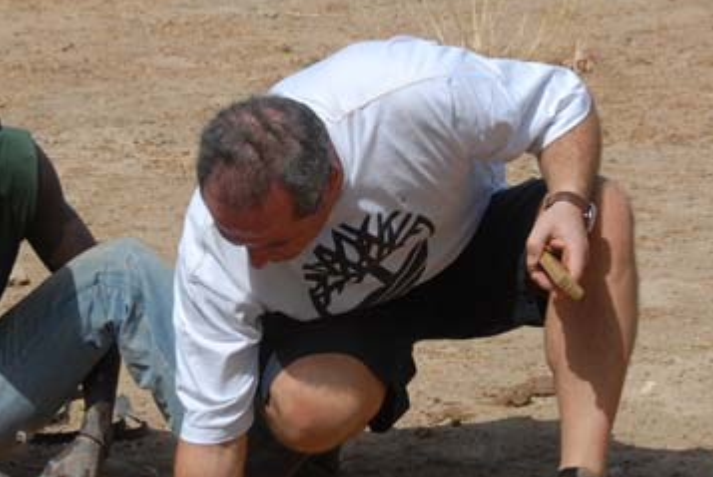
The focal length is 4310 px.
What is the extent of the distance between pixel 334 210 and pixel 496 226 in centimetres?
73

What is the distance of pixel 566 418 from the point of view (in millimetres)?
9108

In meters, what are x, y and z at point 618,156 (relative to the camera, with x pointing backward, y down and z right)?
(-15.82, -0.30, 0.96)

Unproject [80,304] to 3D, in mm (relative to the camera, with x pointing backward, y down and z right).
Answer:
(-9481, 145, -606)

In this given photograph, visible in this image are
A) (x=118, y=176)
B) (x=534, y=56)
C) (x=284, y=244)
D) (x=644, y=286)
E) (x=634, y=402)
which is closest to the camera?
(x=284, y=244)

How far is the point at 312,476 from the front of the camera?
376 inches

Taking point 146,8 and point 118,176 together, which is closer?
point 118,176

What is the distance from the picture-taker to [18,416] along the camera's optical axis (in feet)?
31.0

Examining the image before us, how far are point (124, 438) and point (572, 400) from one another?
186 centimetres

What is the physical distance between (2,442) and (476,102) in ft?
4.87

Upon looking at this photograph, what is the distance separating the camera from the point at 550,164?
8.86 meters

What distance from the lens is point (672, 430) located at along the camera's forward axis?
1053cm

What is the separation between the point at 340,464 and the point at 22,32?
9.46 metres

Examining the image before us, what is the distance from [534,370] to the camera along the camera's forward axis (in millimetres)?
11594

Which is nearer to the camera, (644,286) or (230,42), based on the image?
(644,286)

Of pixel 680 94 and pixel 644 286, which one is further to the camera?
pixel 680 94

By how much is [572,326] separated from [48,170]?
137 centimetres

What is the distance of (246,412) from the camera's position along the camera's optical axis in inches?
346

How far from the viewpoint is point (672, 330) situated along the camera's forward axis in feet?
39.6

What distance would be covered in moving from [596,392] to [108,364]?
1277 mm

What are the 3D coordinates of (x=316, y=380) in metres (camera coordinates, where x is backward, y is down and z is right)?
(-8.92, 0.29, -0.08)

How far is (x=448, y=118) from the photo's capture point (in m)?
8.69

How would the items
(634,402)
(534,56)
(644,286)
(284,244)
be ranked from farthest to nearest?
(534,56)
(644,286)
(634,402)
(284,244)
